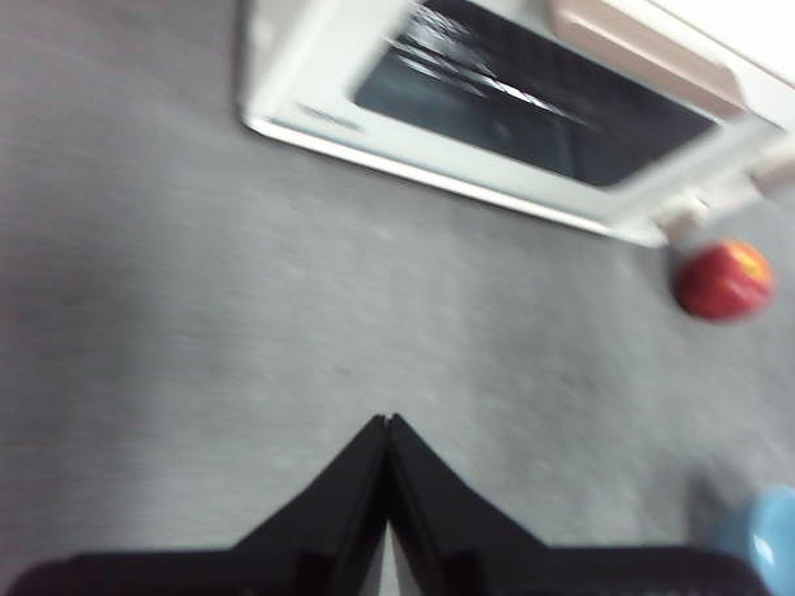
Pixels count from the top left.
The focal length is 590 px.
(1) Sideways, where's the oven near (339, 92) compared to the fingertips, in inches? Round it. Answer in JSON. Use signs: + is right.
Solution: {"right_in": -1}
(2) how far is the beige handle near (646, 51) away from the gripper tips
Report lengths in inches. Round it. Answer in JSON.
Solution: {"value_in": 9}
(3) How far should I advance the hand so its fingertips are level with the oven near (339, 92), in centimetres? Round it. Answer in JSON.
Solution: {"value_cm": 24}
